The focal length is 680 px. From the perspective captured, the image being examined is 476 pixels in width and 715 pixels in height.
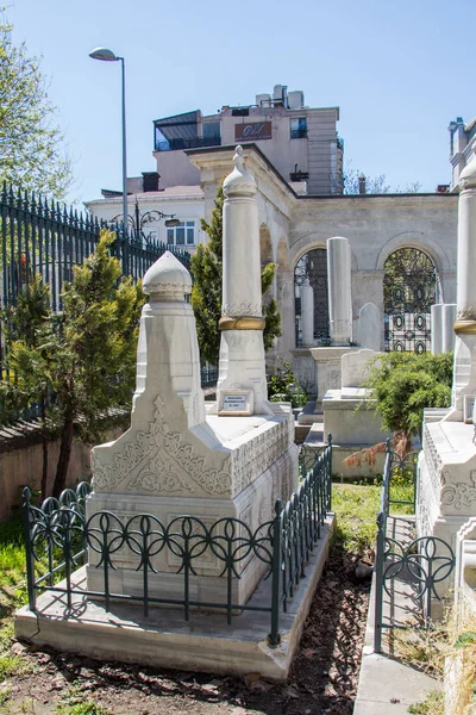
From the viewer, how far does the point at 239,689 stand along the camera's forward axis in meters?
3.94

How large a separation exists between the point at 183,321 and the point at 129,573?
180 cm

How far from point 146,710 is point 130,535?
116cm

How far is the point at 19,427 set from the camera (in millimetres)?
7750

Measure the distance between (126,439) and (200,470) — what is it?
0.58 metres

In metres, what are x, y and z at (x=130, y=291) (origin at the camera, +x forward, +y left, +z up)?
(7.75, 1.24, 0.76)

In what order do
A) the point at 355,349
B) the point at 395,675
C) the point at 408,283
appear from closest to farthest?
the point at 395,675, the point at 355,349, the point at 408,283

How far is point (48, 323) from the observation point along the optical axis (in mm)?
7289

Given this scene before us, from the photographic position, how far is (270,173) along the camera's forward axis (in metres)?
17.0

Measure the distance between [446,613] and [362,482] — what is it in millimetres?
6346

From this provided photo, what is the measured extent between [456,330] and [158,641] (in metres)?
4.05

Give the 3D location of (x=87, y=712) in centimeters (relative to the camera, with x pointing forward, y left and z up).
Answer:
(367, 82, -192)

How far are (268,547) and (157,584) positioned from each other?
1007 mm

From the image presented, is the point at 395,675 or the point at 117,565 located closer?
the point at 395,675

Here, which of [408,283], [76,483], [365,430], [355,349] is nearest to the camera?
[76,483]

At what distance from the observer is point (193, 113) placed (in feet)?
140

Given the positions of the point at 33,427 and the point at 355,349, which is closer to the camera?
the point at 33,427

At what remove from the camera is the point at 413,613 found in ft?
14.7

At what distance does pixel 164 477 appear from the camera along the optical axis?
4.69 m

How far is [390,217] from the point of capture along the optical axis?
21.5 m

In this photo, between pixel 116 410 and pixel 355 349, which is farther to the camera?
pixel 355 349

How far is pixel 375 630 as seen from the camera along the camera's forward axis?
3938mm

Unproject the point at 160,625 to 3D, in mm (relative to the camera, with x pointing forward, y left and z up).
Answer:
(4301, 496, -1701)
